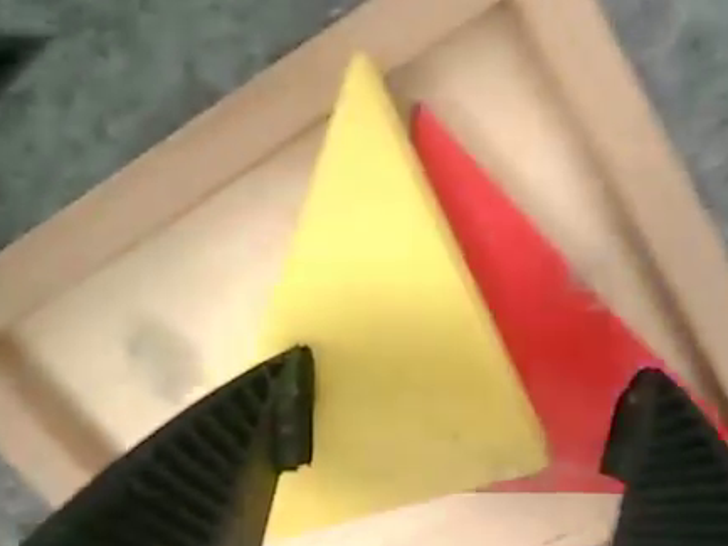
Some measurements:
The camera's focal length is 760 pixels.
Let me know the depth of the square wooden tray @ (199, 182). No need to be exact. ~5 in
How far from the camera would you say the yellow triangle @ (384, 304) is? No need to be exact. ~5 in
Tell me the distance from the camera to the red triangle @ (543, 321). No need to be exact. ~5 in
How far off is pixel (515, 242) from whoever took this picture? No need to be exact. ~5 in
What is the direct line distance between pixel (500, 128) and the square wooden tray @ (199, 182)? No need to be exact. ~2 in
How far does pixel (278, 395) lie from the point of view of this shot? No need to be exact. ~4 in
